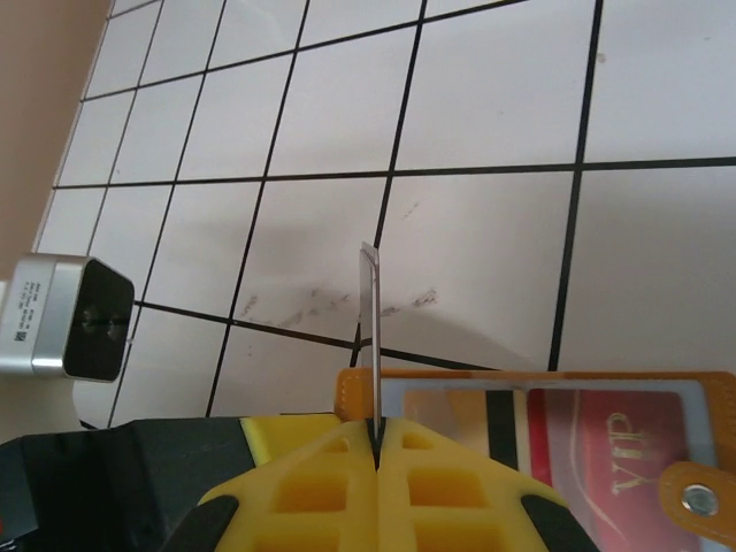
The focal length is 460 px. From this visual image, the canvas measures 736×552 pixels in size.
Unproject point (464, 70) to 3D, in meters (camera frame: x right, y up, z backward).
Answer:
(0.054, 0.117, -0.253)

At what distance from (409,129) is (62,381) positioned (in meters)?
0.21

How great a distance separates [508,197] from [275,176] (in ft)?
0.53

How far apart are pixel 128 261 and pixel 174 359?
0.360 ft

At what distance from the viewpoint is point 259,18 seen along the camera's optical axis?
361mm

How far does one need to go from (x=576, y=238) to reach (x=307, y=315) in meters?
0.15

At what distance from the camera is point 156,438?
14.1 cm

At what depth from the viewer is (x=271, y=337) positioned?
0.28 metres

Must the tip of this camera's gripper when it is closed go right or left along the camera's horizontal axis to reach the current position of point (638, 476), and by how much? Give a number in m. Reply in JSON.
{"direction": "right", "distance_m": 0.097}

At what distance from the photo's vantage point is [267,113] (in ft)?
1.08

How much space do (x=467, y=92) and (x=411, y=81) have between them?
39mm

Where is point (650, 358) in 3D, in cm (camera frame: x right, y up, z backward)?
(11.2, -3.1, -17.8)

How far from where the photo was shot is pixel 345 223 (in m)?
0.27

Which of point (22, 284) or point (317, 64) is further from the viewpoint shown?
point (317, 64)

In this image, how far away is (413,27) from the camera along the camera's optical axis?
278 millimetres

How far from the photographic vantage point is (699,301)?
0.17m

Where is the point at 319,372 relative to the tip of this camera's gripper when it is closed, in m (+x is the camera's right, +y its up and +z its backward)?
(-0.029, -0.017, -0.162)

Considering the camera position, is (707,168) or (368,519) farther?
(707,168)

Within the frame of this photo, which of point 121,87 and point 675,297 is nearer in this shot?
point 675,297

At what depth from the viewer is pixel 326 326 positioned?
260mm

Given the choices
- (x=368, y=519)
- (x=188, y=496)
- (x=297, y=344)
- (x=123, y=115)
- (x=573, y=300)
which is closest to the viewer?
(x=368, y=519)

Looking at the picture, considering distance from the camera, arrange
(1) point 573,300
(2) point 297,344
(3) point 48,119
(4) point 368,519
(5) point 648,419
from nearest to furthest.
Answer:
(4) point 368,519
(5) point 648,419
(1) point 573,300
(2) point 297,344
(3) point 48,119

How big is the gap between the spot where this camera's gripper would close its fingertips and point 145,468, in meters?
0.09

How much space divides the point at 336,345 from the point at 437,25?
19.8cm

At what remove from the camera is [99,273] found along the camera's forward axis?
16.8 cm

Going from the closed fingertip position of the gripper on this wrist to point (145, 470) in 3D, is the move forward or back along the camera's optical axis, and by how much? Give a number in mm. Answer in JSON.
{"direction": "forward", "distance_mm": 47}

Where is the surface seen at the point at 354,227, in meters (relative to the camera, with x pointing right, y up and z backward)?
(-0.007, 0.031, -0.266)
